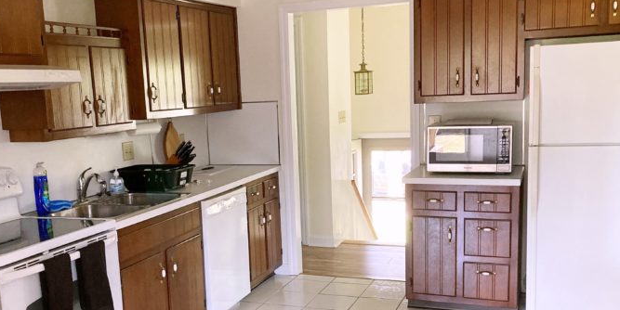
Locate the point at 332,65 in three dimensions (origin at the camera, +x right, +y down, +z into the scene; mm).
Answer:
(205, -835, 5178)

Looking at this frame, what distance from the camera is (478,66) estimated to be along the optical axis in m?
3.72

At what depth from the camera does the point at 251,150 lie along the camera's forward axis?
179 inches

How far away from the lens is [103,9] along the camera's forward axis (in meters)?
3.37

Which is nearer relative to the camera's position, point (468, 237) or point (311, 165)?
point (468, 237)

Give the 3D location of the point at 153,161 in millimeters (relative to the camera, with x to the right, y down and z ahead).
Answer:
(-1127, 50, 3969)

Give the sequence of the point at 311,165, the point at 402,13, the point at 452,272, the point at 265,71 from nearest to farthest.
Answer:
1. the point at 452,272
2. the point at 265,71
3. the point at 311,165
4. the point at 402,13

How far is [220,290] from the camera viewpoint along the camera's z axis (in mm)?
3634

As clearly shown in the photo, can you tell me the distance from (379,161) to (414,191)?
4155 mm

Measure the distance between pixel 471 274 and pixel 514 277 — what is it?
25cm

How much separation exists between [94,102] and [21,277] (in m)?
1.18

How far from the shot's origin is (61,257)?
7.74 feet

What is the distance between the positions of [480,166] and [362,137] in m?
4.09

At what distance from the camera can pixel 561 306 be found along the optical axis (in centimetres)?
344

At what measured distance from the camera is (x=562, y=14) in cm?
352

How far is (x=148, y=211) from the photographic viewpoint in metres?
2.94

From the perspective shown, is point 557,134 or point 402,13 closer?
point 557,134

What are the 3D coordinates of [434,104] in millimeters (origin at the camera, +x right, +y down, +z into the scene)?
(906, -372, 4119)

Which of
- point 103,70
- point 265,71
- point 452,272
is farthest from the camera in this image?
point 265,71

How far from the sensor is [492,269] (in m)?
3.61

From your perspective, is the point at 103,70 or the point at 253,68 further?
the point at 253,68

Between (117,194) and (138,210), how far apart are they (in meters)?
0.51

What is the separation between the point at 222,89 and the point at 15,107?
1.71 m
